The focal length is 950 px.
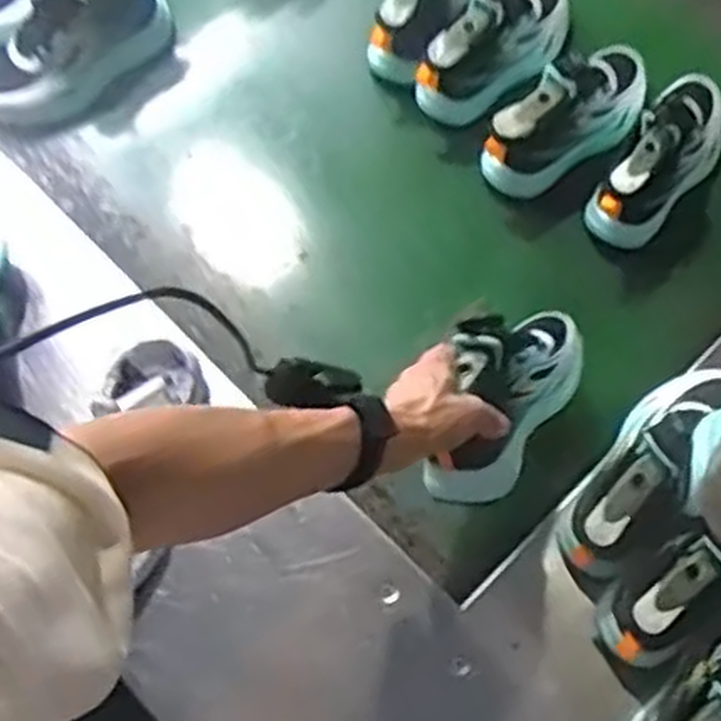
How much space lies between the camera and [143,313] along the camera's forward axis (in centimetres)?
93.4

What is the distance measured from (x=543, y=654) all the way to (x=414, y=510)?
0.17 m

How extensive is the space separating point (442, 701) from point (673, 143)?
1.811ft

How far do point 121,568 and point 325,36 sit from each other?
0.79m

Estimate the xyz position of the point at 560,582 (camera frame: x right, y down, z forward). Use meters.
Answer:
(0.173, 0.190, 0.794)

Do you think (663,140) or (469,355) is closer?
(469,355)

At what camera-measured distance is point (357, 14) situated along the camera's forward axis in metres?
1.05

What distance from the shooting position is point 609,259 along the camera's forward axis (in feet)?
3.17

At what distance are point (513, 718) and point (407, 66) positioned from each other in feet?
2.17

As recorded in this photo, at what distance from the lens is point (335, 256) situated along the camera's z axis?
3.475ft

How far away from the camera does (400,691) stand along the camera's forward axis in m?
0.78

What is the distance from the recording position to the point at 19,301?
0.94 m

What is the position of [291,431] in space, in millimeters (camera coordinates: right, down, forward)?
(-39, 42, 564)

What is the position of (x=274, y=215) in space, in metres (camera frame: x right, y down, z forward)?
(-0.093, -0.162, 1.090)

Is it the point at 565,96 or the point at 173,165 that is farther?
the point at 173,165

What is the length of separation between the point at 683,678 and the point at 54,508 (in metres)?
0.53

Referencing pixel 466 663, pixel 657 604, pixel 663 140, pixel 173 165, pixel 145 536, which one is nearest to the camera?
pixel 145 536

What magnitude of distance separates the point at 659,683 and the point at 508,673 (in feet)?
0.41

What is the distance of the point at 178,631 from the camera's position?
829mm

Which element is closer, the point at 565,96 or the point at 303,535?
the point at 303,535

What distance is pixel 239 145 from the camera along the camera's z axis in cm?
106.9

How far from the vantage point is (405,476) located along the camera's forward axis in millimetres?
866

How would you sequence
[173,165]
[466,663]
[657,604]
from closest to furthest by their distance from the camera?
[657,604] → [466,663] → [173,165]
